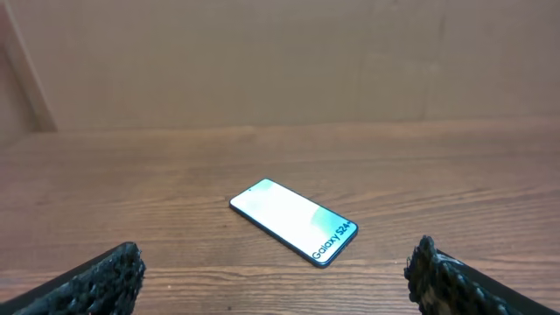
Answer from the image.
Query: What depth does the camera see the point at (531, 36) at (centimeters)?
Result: 55.2 centimeters
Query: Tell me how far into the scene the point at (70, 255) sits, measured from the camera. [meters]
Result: 0.319 meters
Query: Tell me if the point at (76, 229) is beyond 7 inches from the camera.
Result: yes
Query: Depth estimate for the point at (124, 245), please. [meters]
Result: 0.088 meters
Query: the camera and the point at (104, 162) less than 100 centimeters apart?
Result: yes
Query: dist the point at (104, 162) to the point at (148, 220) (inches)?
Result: 8.3 inches
